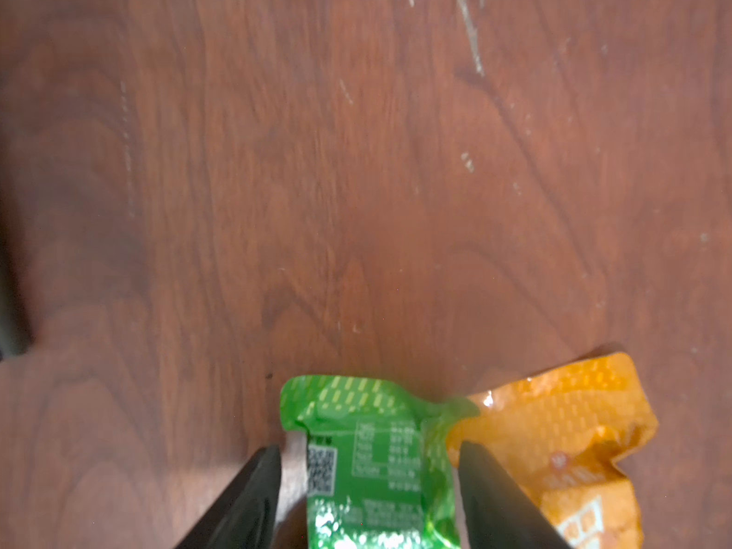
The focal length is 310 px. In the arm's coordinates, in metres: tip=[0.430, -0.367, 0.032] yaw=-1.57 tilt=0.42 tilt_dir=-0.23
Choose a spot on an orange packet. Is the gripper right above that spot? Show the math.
Orange packet: pixel (565, 420)
Going straight down, the gripper lands at: (374, 452)
Gap right in the image ≈ 0.067 m
Gap up in the image ≈ 0.003 m
Image right, in the arm's axes = (cos(yaw), sin(yaw)) = (cos(-1.57), sin(-1.57)) = (0.001, -1.000)
Image up, in the arm's axes = (-sin(yaw), cos(yaw)) = (1.000, 0.001)
Move = gap right · image right + gap up · image up = 0.067 · (0.001, -1.000) + 0.003 · (1.000, 0.001) = (0.003, -0.067) m
Goal = tip + move = (0.430, -0.367) + (0.003, -0.067) = (0.433, -0.434) m
Length of the move = √(0.003² + (-0.067)²) = 0.067 m
Lined up (within 0.02 m)? 0.067 ≥ 0.02, so no
